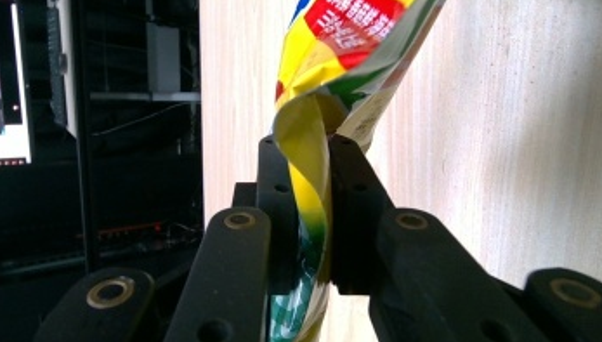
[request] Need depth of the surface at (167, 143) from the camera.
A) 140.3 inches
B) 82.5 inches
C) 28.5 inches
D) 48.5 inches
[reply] B
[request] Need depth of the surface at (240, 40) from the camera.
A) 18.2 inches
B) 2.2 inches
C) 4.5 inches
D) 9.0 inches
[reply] A
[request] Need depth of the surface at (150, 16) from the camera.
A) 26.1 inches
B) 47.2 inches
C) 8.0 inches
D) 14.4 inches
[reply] B
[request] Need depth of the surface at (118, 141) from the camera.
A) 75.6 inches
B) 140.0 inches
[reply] A
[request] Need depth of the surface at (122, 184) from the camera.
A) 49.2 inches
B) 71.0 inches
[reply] B
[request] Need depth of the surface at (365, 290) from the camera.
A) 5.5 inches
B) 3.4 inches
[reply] B
